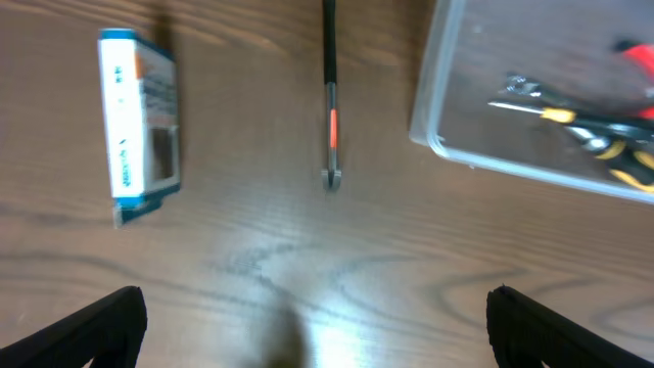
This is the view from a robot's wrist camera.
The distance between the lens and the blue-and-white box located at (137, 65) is 9.7 in.
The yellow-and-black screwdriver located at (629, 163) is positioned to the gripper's right.
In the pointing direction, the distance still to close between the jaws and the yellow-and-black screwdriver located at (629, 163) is 9.1 in.
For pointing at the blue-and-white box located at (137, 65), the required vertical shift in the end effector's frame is up.
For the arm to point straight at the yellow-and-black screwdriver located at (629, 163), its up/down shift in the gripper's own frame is 2.0 in down.
